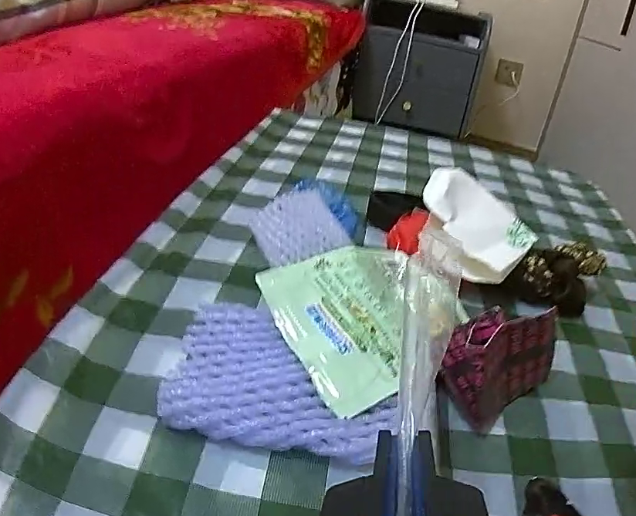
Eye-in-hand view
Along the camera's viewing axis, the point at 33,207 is 247 millimetres out.
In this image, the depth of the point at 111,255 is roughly 321 millimetres.
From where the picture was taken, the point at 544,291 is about 321 millimetres away.
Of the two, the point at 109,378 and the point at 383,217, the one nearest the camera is the point at 109,378.
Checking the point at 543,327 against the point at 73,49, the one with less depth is the point at 543,327.
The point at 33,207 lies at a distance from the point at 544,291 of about 350 millimetres.
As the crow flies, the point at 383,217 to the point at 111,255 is 220 millimetres.
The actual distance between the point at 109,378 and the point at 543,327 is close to 245 millimetres.
